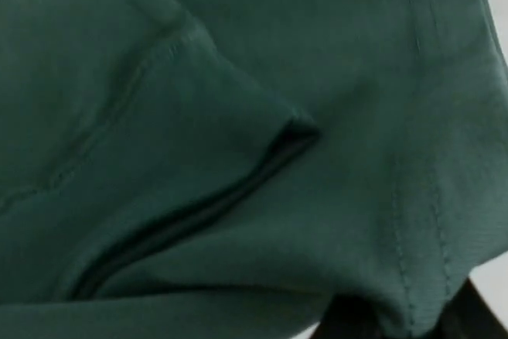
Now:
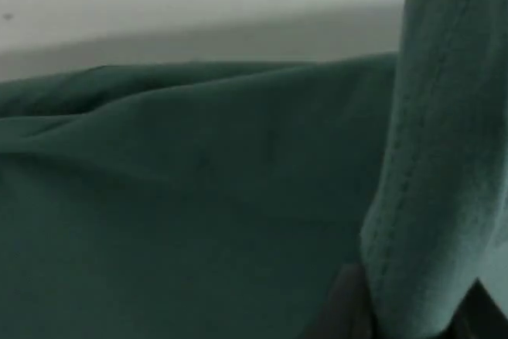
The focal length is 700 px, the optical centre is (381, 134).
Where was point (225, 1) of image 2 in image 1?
out of view
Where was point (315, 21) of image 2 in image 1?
out of view
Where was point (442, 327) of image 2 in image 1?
on the gripper
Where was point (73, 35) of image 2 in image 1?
out of view
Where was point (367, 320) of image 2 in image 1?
on the gripper
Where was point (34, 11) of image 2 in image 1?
out of view
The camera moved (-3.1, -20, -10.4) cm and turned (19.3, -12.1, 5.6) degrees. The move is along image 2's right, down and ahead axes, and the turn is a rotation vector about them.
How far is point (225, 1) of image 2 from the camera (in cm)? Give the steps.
Match in image 1: out of view, so can't triangulate
Depth by eye ≈ 37.6 cm
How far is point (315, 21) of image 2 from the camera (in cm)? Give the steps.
Match in image 1: out of view, so can't triangulate
Depth by eye ≈ 37.5 cm
